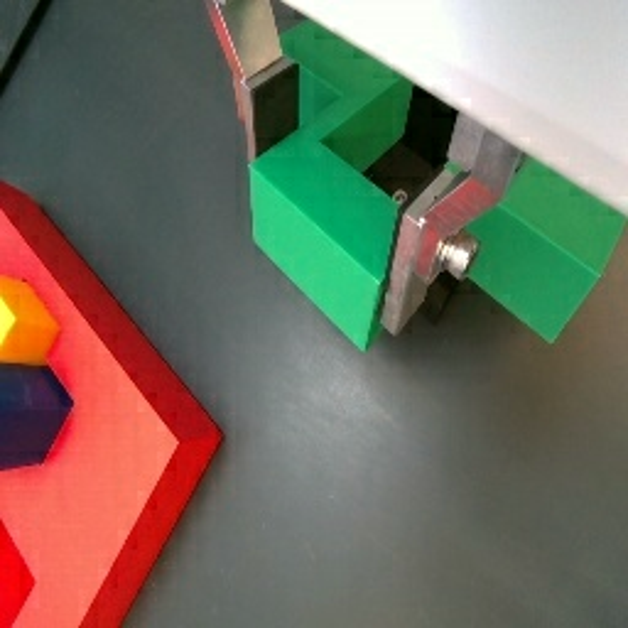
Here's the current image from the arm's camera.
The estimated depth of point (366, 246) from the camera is 13.8 cm.
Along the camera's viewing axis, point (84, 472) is 20.9 cm out.
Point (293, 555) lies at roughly 22.7 cm from the camera.
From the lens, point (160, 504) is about 21.2 cm away.
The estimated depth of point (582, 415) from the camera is 19.8 cm.
